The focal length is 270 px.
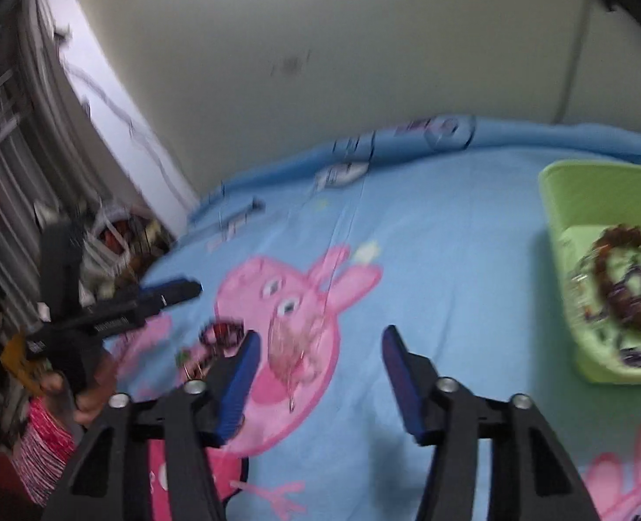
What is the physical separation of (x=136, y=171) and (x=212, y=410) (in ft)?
2.783

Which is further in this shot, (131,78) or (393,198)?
(131,78)

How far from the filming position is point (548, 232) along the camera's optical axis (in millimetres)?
160

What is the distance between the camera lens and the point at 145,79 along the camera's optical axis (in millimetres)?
493

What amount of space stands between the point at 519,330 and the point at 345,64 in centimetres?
38.9

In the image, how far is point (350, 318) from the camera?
0.202m

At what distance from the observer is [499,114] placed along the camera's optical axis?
0.257 m

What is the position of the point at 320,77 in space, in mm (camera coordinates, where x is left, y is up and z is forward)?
(1, 286, 350)

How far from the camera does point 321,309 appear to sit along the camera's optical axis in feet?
0.734

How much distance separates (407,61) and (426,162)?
0.481 feet

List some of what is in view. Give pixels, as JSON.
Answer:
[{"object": "lime-green plastic tray", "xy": [581, 187]}]

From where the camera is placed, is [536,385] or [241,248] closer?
[536,385]

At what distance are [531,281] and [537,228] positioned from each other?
60 mm

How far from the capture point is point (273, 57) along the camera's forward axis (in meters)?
0.350

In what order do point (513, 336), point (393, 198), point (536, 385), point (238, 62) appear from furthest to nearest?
point (238, 62) → point (393, 198) → point (513, 336) → point (536, 385)

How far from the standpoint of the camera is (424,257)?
0.211 m

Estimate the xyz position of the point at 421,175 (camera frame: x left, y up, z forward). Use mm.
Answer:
(-126, 107, 309)

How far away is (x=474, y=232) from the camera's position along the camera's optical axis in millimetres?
204
